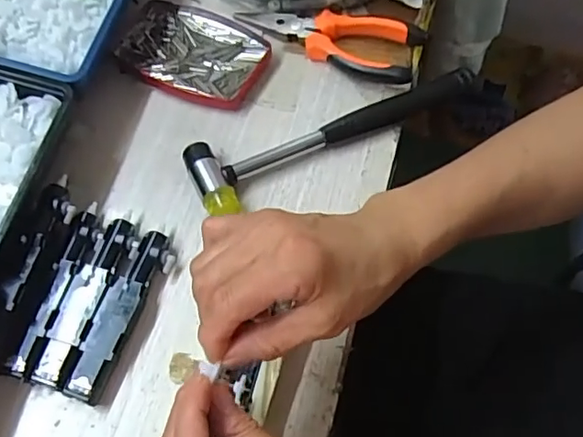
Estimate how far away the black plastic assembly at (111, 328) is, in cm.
37.1
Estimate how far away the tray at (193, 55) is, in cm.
46.6
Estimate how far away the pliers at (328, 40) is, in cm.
45.7
